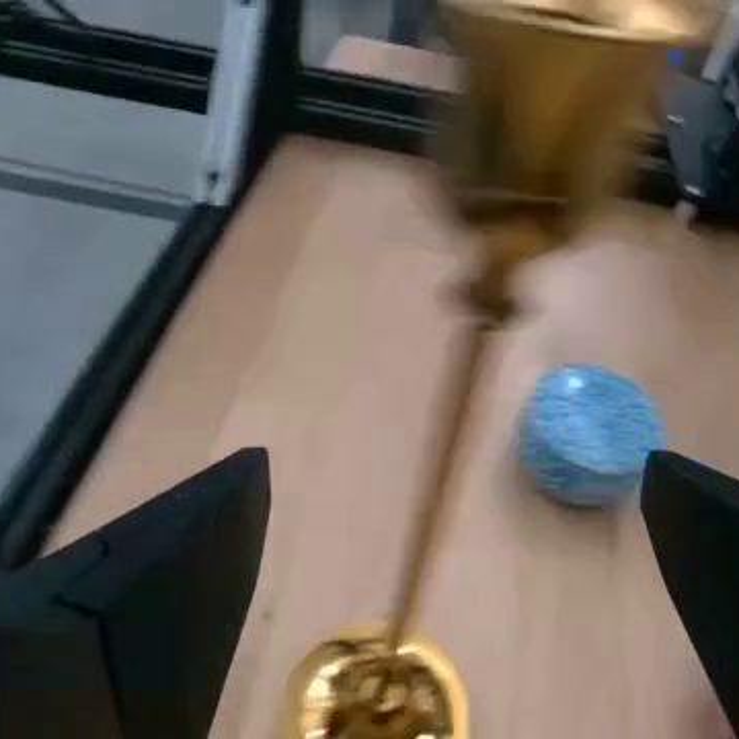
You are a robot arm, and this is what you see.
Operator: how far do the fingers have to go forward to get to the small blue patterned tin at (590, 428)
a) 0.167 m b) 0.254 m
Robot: a
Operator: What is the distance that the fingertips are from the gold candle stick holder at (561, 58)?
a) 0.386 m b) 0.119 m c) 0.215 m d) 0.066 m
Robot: d
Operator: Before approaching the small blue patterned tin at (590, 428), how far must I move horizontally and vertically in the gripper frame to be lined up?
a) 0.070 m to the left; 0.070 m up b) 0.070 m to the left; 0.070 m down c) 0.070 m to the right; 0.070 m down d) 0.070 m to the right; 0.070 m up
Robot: c
